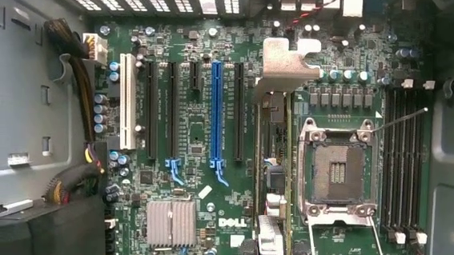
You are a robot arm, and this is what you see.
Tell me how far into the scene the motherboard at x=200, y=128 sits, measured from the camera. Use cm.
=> 29.8 cm.
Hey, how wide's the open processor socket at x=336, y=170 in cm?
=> Around 7.6 cm, I'd say.
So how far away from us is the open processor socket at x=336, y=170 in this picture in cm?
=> Its depth is about 30.2 cm.
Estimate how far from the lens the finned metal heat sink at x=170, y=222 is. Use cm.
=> About 29.4 cm.
